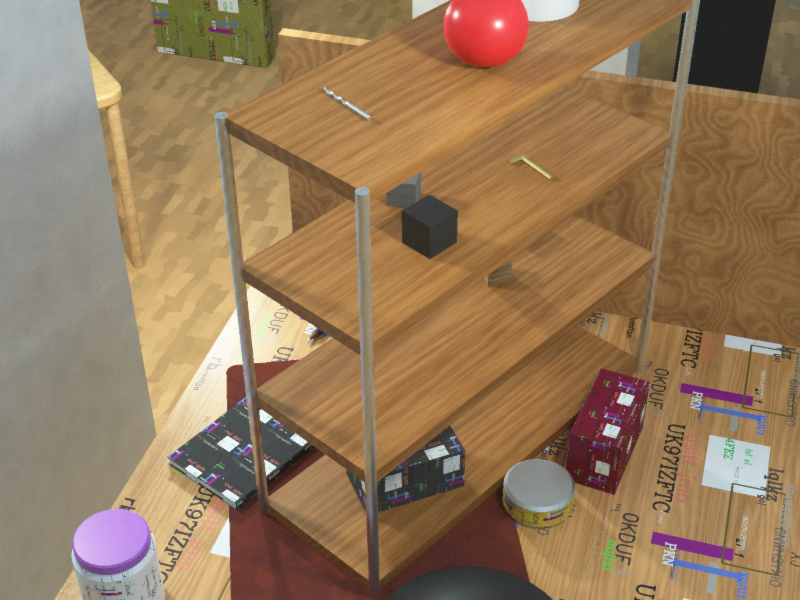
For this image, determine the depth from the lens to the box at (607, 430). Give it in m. 1.54 m
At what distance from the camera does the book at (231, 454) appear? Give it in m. 1.61 m
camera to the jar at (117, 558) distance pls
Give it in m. 1.35 m
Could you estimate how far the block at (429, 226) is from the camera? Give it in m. 1.30 m
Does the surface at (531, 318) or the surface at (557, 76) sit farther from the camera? the surface at (531, 318)
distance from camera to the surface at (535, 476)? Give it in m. 1.54 m
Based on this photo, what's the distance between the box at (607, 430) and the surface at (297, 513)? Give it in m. 0.38 m
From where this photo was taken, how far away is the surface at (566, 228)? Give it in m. 1.66 m
